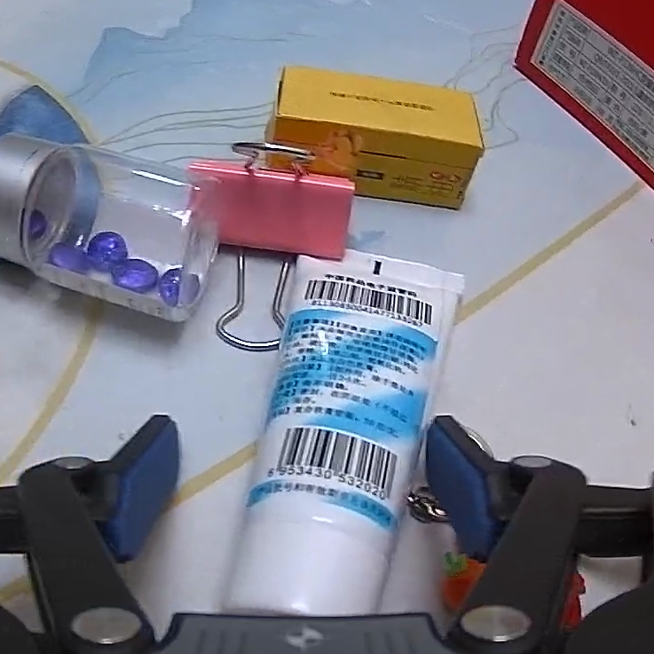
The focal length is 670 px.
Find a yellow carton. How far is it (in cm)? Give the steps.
Position in the image: (409, 142)
Endpoints: (271, 121), (481, 153)
Apparent size = √((481 - 271)² + (153 - 121)²) = 212 px
Actual size ≈ 7.2 cm
Depth = focal length · actual size / apparent size = 670 · 7.2 / 212 = 22.8 cm
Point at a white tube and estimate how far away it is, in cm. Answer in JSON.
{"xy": [370, 322], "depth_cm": 18.1}
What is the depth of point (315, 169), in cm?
22.6
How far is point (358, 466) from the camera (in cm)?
14.2
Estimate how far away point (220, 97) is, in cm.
26.3
